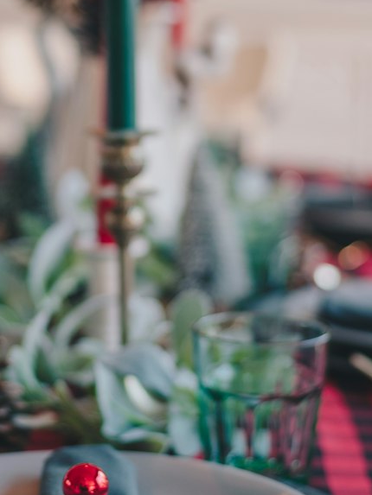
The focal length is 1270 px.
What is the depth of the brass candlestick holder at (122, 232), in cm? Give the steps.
Edges: (122, 131), (121, 344)
Actual size ≈ 14.4 cm
Size in the image = √((122 - 121)² + (344 - 131)²) = 213 px
Depth = focal length · actual size / size in the image = 1270 · 14.4 / 213 = 85.9 cm
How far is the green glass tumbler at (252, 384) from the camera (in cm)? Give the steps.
Edges: (261, 314), (261, 473)
Actual size ≈ 10.2 cm
Size in the image = 473 - 314 = 159 px
Depth = focal length · actual size / size in the image = 1270 · 10.2 / 159 = 81.5 cm
